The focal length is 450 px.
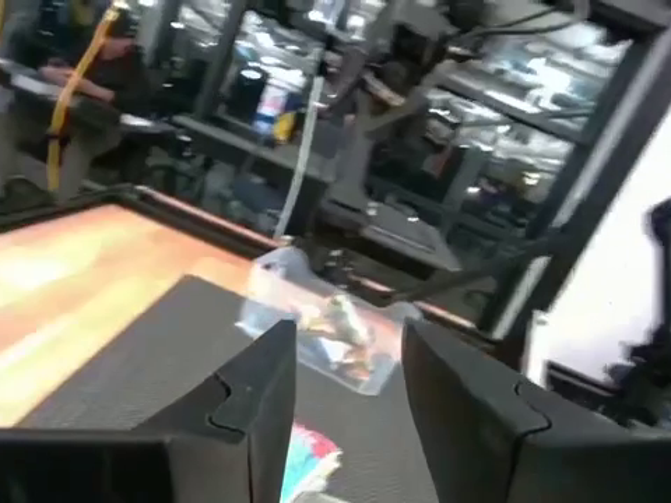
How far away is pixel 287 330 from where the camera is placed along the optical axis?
0.095 metres

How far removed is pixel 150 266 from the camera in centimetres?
58.1

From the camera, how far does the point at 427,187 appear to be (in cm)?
356.1

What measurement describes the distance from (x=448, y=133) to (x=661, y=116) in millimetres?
337

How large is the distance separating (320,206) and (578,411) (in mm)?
685

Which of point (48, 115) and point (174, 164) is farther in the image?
point (174, 164)

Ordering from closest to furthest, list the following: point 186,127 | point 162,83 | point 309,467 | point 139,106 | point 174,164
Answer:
point 309,467 < point 186,127 < point 174,164 < point 139,106 < point 162,83

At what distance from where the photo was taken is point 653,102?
25.19 inches

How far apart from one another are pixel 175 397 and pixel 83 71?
240.0 cm

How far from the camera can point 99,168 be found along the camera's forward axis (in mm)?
2174

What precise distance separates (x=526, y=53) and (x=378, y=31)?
3336 millimetres

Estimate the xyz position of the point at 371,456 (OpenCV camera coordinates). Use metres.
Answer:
(0.031, 0.183, 0.404)

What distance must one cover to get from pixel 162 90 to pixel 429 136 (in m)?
2.607

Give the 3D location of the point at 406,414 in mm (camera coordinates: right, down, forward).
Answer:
(76, 178, 500)

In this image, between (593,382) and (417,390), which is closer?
(417,390)

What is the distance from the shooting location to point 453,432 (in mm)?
78

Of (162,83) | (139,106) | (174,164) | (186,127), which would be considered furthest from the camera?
(162,83)

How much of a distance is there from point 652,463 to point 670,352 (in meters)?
0.914

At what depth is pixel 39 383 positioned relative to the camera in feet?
1.032

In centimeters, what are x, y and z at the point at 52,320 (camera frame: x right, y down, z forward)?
(-25.8, 6.3, 38.9)

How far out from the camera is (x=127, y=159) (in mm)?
2125

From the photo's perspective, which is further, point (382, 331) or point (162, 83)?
point (162, 83)

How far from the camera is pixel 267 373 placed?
0.236 feet
